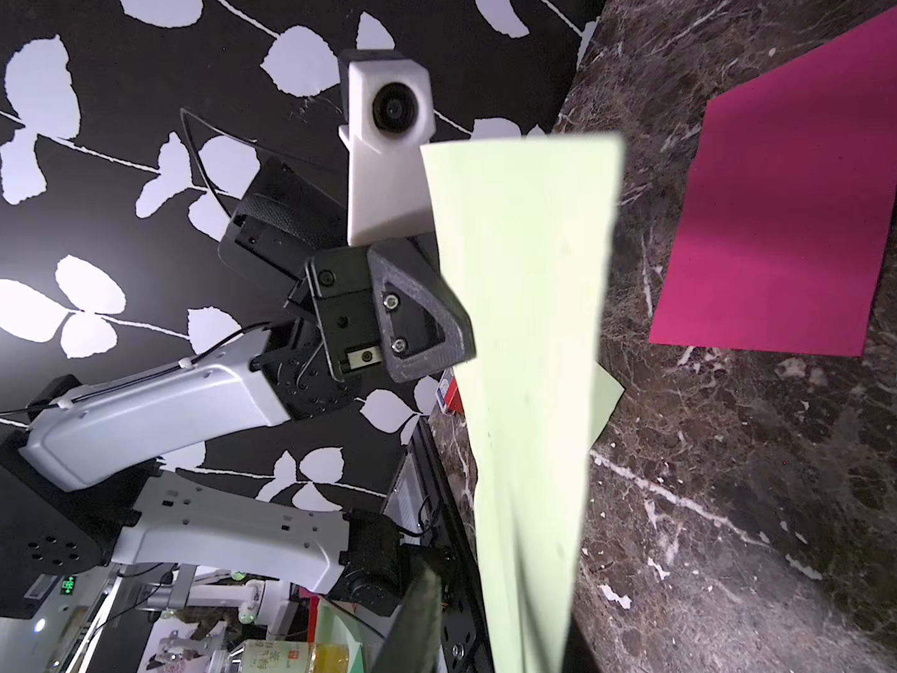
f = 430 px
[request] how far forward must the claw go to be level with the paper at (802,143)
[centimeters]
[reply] 25.6 cm
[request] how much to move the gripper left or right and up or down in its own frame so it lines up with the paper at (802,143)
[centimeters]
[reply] right 21.9 cm; up 7.1 cm
